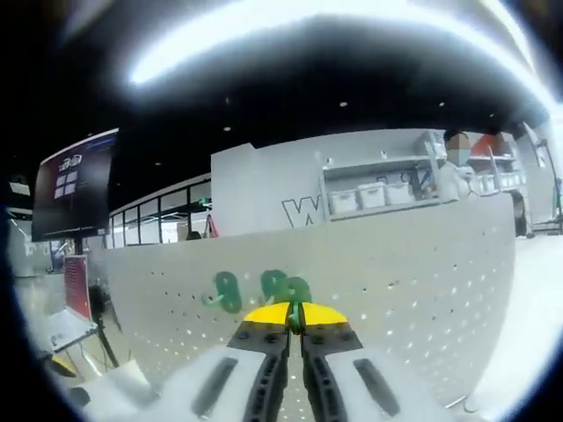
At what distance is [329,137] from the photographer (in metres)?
2.711

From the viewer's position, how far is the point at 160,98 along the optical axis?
56.39 inches

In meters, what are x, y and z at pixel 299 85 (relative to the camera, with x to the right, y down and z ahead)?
(0.081, -1.500, 1.759)

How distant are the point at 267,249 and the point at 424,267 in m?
0.148

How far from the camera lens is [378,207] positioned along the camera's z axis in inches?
74.78

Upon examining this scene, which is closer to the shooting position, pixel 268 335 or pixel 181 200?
pixel 268 335

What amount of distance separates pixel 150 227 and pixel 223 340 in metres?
5.351

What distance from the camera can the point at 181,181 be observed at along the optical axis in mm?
3675

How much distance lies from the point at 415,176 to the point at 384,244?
2995 millimetres

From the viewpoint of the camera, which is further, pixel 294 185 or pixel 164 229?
pixel 164 229

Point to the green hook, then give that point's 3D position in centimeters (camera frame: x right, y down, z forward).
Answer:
(296, 287), at (0.3, 6.2, 15.4)

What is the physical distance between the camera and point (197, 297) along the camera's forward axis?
174mm

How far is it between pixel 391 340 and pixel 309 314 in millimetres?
121

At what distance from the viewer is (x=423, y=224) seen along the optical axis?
5.55 inches

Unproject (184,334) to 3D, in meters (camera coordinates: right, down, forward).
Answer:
(-0.142, 0.155, 0.176)

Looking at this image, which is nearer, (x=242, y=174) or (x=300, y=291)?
(x=300, y=291)

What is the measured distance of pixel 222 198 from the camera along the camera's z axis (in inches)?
109.04

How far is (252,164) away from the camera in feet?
9.090
